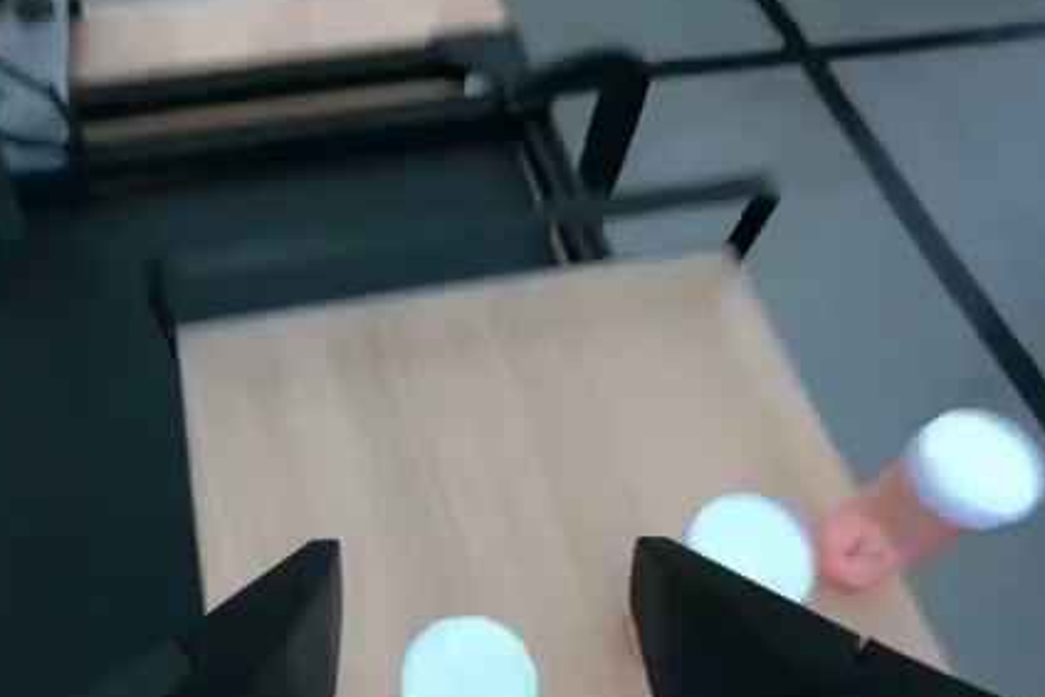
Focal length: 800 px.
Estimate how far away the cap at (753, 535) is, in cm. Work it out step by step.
Physical span ≈ 2.5 cm
Edge pixels: (702, 510), (814, 566)
Span in the image = √((814 - 702)² + (566 - 510)²) = 125 px
Depth = focal length · physical span / span in the image = 800 · 2.5 / 125 = 16.0 cm
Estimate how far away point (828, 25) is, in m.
1.989
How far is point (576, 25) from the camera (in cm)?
193.7
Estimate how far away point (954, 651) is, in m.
1.211
